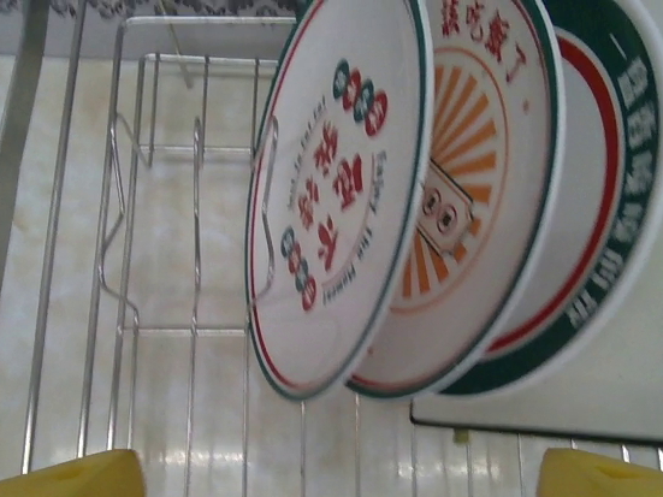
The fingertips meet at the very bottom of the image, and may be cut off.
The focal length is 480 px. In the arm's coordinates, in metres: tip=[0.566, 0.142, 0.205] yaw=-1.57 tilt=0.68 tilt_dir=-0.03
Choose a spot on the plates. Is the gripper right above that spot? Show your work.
Plates: pixel (338, 205)
Spot straight below the gripper: (329, 427)
Error right in the image ~ 0.002 m
Error up in the image ~ 0.094 m
Image right, in the arm's axes = (cos(yaw), sin(yaw)) = (cos(-1.57), sin(-1.57)) = (0.001, -1.000)
Image up, in the arm's axes = (-sin(yaw), cos(yaw)) = (1.000, 0.001)
Move = error right * image right + error up * image up = 0.002 * (0.001, -1.000) + 0.094 * (1.000, 0.001) = (0.094, -0.002) m
Goal = tip + move = (0.566, 0.142) + (0.094, -0.002) = (0.660, 0.140) m
Distance to move = sqrt(0.094**2 + (-0.002)**2) = 0.094 m
Lined up (within 0.02 m)? 0.094 >= 0.02, so no
